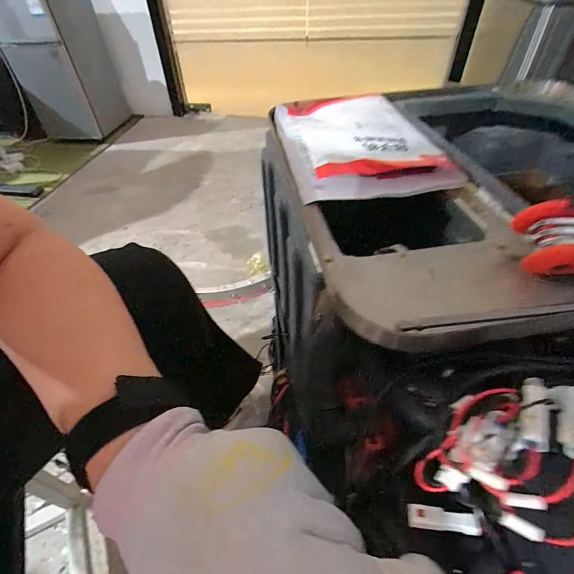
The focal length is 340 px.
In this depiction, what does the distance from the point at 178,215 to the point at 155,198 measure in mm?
204

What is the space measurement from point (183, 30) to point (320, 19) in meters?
0.729

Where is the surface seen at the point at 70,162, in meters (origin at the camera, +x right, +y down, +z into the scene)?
(-1.212, -0.695, 1.852)

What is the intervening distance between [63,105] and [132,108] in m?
0.370

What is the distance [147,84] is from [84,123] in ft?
1.554

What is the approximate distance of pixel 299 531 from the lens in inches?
5.13

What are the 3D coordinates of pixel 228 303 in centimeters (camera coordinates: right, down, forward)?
(-17.5, 4.8, 100.2)

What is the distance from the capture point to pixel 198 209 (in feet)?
4.585

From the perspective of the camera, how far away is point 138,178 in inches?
63.12

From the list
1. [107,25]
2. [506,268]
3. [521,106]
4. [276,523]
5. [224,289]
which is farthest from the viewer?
[107,25]

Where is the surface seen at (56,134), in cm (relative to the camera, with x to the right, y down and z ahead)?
(-128.5, -85.0, 184.1)

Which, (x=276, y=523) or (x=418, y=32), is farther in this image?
(x=418, y=32)

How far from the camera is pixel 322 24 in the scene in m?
1.714

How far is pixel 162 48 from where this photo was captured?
209.2cm

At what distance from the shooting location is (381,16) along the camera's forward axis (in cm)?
160.5

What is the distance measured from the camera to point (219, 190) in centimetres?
150.3

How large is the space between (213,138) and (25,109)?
101.5cm

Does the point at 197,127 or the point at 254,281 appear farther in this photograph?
the point at 197,127

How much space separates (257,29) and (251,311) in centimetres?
161.5

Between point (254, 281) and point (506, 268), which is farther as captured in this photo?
point (254, 281)

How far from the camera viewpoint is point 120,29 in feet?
6.003

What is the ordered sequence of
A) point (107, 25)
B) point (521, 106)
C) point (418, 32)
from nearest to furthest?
point (521, 106)
point (418, 32)
point (107, 25)

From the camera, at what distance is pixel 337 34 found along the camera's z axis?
1.771 metres
